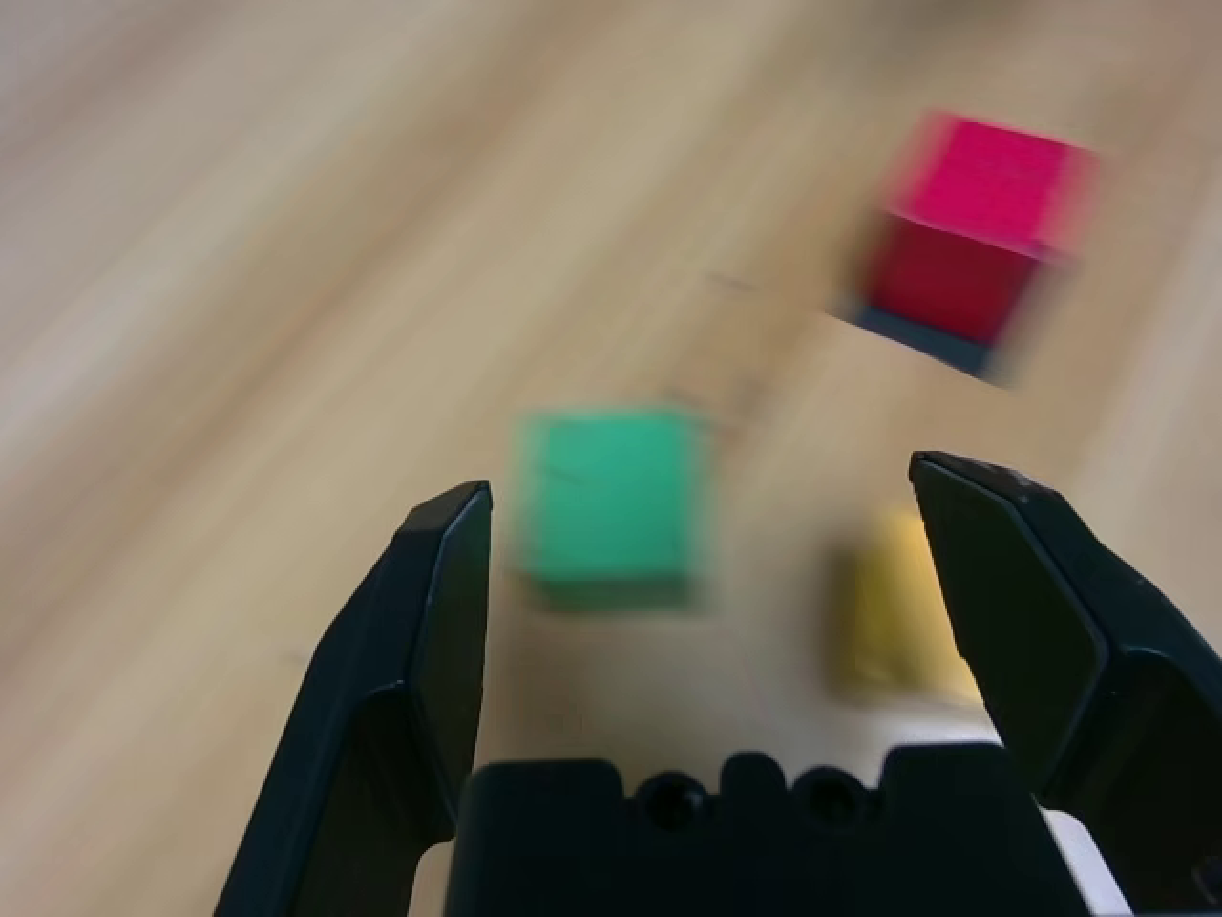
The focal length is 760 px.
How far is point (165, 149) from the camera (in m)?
0.308
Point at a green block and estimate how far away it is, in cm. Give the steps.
Position in the image: (613, 476)
Endpoints: (613, 411), (613, 602)
Size in the image = 602 - 411 = 191 px
True size ≈ 4.5 cm
Distance = focal length * true size / size in the image = 760 * 4.5 / 191 = 17.9 cm
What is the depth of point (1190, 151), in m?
0.235
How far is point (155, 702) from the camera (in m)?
0.206
